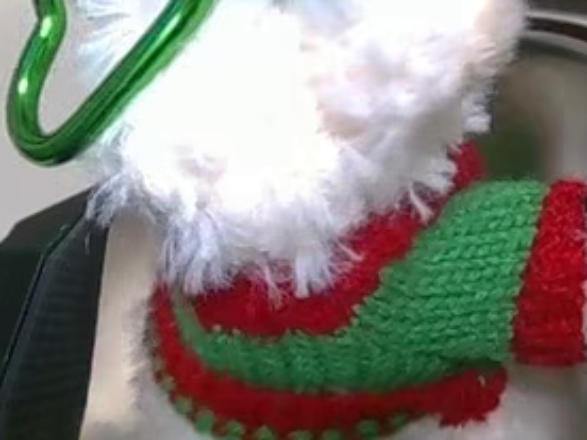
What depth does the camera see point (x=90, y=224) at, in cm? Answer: around 10.1 centimeters
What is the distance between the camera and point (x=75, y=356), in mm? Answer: around 91 millimeters
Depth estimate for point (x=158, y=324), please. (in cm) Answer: around 14.8 centimeters
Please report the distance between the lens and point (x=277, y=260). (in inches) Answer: around 4.4 inches
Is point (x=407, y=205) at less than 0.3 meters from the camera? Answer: yes
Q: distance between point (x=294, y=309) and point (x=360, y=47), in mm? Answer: around 39 millimeters
